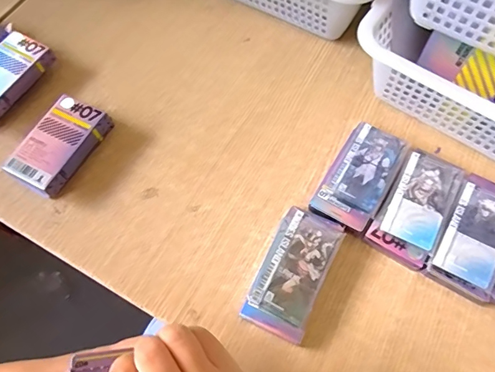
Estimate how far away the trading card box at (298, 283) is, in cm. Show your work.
Edge pixels: (318, 215), (268, 330)
True size ≈ 12.3 cm
Size in the image = √((318 − 268)² + (330 − 215)²) = 125 px
Focal length ≈ 390 px
Distance = focal length × true size ÷ size in the image = 390 × 12.3 ÷ 125 = 38.4 cm
